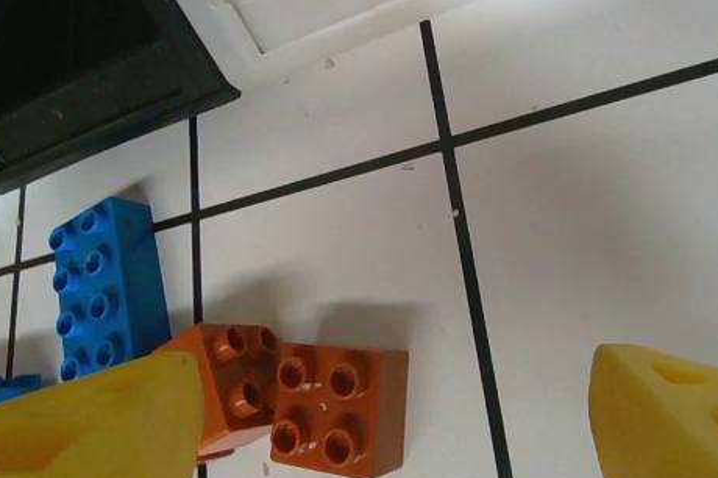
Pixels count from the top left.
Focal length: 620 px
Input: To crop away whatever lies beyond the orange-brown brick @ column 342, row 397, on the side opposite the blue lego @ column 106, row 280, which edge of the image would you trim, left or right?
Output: right
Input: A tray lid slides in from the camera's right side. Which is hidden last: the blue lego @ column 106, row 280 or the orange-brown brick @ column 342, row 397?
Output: the blue lego
